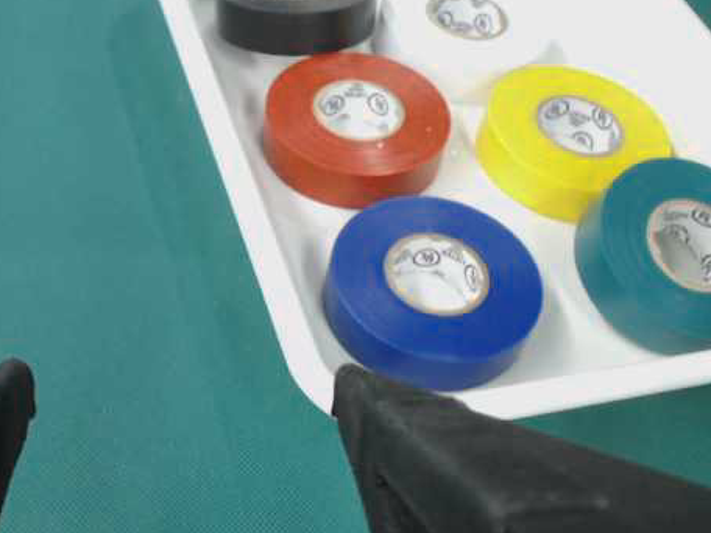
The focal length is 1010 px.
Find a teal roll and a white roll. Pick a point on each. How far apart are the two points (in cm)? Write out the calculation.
Teal roll: at (644, 243), depth ~ 35.5 cm
White roll: at (465, 25), depth ~ 45.0 cm
Offset across the image ~ 11.4 cm
Depth offset = 45.0 - 35.5 = 9.5 cm
Total distance = sqrt(offset across the image**2 + depth offset**2) = sqrt(11.4**2 + 9.5**2) = 14.8 cm
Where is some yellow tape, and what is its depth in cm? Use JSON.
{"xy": [562, 131], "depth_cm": 40.7}
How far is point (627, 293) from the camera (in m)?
0.35
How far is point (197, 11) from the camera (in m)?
0.47
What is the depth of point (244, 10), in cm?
41.9
